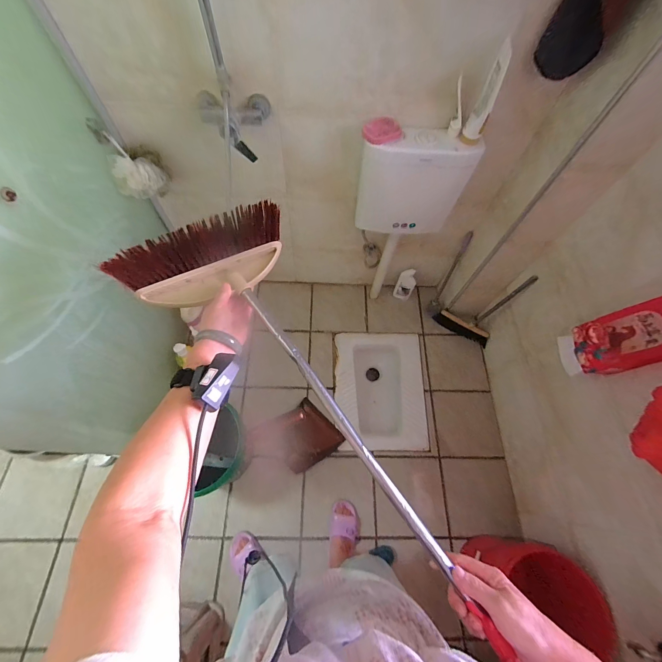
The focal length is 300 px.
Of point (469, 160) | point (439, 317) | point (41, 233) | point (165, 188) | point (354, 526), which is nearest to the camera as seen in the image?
point (41, 233)

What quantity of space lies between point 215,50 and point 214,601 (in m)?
1.717

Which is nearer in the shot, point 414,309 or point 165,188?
point 165,188

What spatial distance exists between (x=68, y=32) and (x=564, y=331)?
5.508 ft

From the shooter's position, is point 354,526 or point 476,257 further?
point 476,257

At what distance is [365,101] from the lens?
0.881 metres

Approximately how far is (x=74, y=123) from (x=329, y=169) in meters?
0.734

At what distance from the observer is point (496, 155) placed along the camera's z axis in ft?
3.574

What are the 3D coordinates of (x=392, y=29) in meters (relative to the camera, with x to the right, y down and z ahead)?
(0.155, -0.764, 0.752)

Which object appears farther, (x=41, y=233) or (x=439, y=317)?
(x=439, y=317)

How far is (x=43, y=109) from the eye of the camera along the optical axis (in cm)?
71.8

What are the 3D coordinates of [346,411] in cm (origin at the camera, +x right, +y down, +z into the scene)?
(7.4, 38.7, 142.1)

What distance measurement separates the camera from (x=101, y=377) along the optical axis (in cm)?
93.7

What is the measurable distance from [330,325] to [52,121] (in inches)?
48.82

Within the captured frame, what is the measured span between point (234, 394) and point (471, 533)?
1225 millimetres

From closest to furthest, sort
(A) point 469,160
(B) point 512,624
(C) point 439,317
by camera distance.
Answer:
(B) point 512,624 → (A) point 469,160 → (C) point 439,317

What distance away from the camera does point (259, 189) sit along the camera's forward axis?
44.04 inches

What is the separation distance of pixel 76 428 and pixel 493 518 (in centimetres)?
160.4

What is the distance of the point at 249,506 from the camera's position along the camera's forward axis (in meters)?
1.226

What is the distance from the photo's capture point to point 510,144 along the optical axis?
40.26 inches

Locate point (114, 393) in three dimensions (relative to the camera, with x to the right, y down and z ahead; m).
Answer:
(-0.724, 0.208, 0.996)

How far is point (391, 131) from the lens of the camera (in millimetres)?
898

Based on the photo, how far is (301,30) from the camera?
0.756 metres
